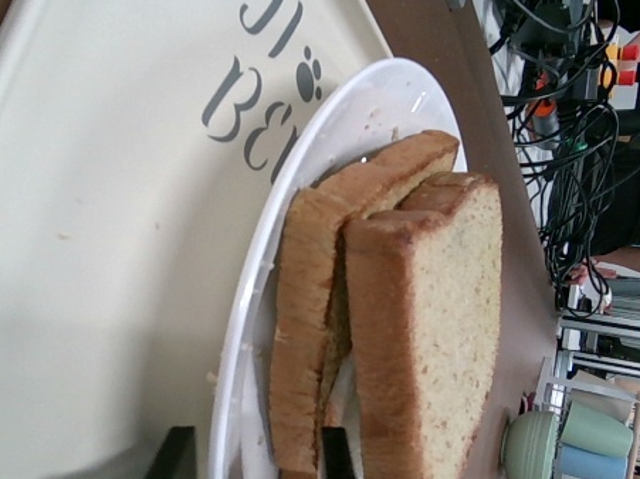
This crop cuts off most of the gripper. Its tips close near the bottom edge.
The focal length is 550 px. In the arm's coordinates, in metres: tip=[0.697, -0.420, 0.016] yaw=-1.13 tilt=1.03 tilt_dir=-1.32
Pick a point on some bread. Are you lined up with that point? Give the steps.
Bread: pixel (422, 261)
Where the gripper would land if lowered vertically: (234, 449)
Gap right in the image ≈ 0.031 m
Gap up in the image ≈ 0.058 m
Image right, in the arm's axes = (cos(yaw), sin(yaw)) = (cos(-1.13), sin(-1.13)) = (0.427, -0.904)
Image up, in the arm's axes = (-sin(yaw), cos(yaw)) = (0.904, 0.427)
Move = gap right × image right + gap up × image up = 0.031 × (0.427, -0.904) + 0.058 × (0.904, 0.427) = (0.066, -0.003) m
Goal = tip + move = (0.697, -0.420) + (0.066, -0.003) = (0.763, -0.423) m
Length of the move = √(0.066² + (-0.003)²) = 0.066 m
Lined up (within 0.02 m)? 0.066 ≥ 0.02, so no
